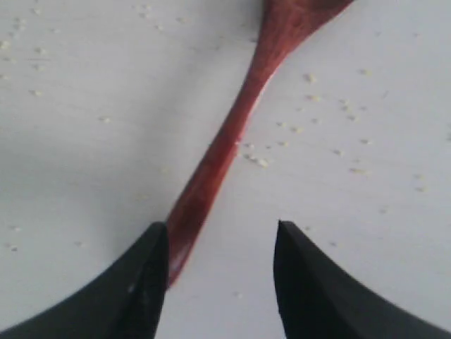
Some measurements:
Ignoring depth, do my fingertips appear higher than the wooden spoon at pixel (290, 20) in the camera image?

No.

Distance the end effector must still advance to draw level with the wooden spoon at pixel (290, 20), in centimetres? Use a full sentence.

Counting only the direction the gripper points, the wooden spoon at pixel (290, 20) is ahead of the jaw tips by 5 centimetres.

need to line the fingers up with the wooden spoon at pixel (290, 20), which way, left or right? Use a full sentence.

From the hand's current position, the wooden spoon at pixel (290, 20) is to the right.

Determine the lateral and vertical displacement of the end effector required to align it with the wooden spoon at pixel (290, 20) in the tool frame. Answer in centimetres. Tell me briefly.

Go 3 centimetres right and 7 centimetres up.

